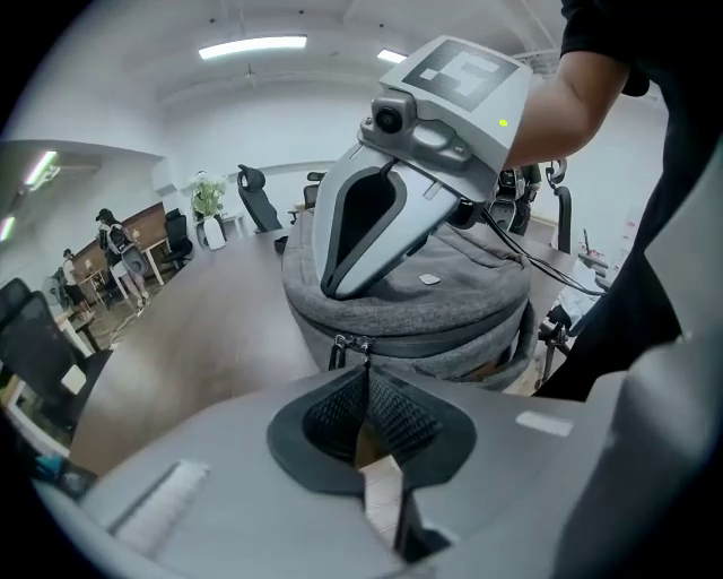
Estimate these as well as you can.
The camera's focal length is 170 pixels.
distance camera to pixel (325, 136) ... 2507 millimetres.
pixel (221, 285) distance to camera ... 285 millimetres.
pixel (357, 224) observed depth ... 116 millimetres.
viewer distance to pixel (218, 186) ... 434 millimetres.
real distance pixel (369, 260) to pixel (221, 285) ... 343 millimetres.
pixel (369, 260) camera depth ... 101 millimetres.
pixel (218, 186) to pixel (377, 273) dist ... 702 millimetres.
